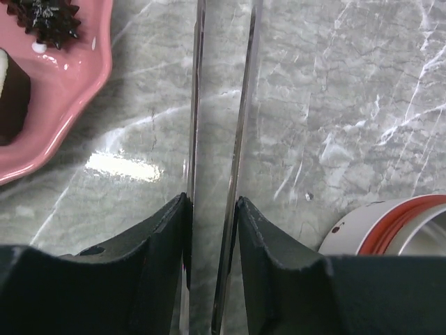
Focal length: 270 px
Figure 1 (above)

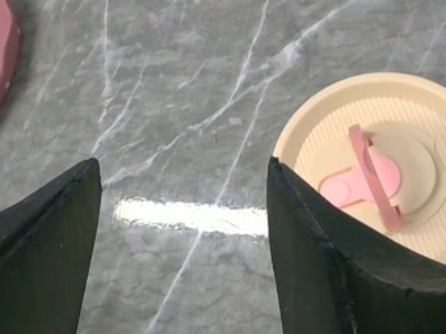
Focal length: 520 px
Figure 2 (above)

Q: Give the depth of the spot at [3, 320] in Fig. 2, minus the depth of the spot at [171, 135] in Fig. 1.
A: -79 mm
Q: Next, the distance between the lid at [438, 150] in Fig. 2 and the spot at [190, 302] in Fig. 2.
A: 164 mm
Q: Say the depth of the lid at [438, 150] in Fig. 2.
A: 264 mm
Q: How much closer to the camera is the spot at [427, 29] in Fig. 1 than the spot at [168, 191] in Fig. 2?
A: 126 mm
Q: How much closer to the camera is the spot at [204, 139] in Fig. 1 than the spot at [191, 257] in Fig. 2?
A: 160 mm
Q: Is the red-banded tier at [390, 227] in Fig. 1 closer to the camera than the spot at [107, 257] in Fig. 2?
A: Yes
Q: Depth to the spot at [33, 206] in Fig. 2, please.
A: 106 mm
